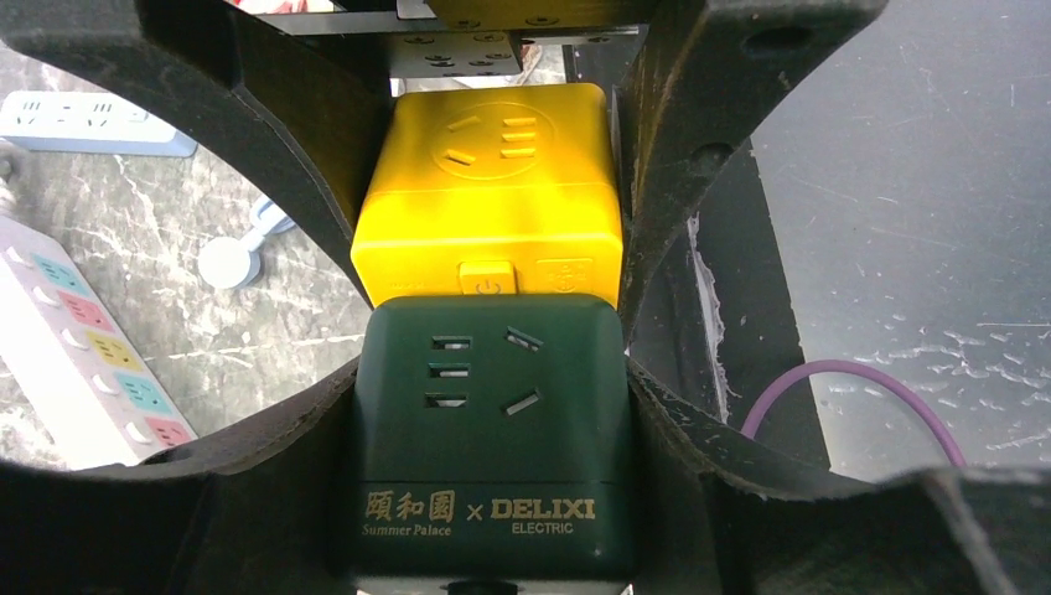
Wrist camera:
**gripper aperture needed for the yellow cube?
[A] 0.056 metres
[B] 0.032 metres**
[A] 0.056 metres

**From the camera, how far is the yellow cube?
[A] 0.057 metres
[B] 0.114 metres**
[B] 0.114 metres

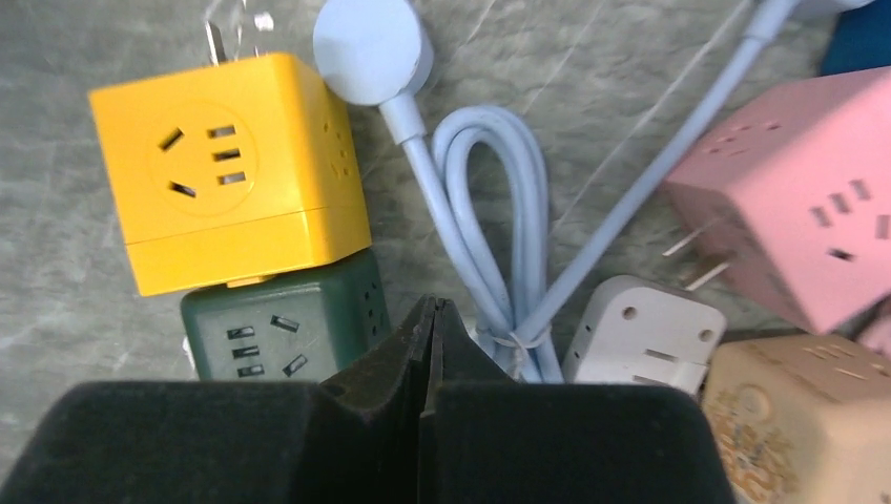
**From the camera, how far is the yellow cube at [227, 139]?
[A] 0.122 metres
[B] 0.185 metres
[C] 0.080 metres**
[A] 0.122 metres

